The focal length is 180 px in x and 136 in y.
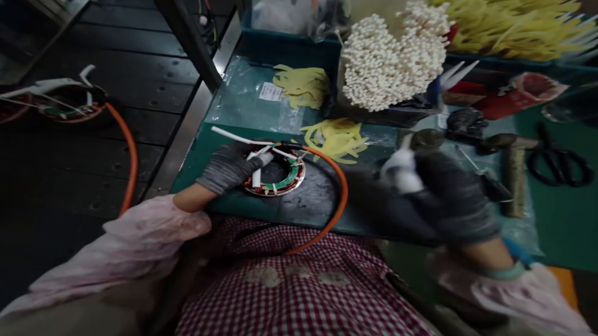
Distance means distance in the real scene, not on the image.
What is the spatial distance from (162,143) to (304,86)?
342mm

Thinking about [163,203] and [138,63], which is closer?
[163,203]

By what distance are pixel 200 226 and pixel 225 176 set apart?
11.2cm

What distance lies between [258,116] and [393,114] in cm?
26.4

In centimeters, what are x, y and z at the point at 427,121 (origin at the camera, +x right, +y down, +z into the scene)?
(27.1, -13.1, 42.1)

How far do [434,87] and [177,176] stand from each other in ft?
1.774

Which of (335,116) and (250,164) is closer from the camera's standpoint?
(250,164)

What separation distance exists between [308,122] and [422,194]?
266 millimetres

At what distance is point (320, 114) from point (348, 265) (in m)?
0.388

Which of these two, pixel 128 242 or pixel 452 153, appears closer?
pixel 128 242

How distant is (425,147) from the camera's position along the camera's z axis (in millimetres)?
383

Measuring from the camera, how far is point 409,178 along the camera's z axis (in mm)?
212

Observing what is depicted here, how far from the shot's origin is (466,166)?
39.8 cm

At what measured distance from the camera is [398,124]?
1.316 ft

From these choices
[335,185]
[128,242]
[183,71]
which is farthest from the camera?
[183,71]

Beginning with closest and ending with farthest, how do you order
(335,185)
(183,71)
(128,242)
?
1. (128,242)
2. (335,185)
3. (183,71)

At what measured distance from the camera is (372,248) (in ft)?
1.514

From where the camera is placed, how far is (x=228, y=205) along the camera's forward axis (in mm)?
313

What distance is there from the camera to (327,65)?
1.325 ft

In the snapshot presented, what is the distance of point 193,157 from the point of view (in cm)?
32.7

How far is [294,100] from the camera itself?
1.297 ft

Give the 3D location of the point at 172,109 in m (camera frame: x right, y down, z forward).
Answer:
(-0.277, -0.170, 0.356)

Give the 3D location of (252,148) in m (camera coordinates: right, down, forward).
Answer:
(-0.075, -0.042, 0.272)
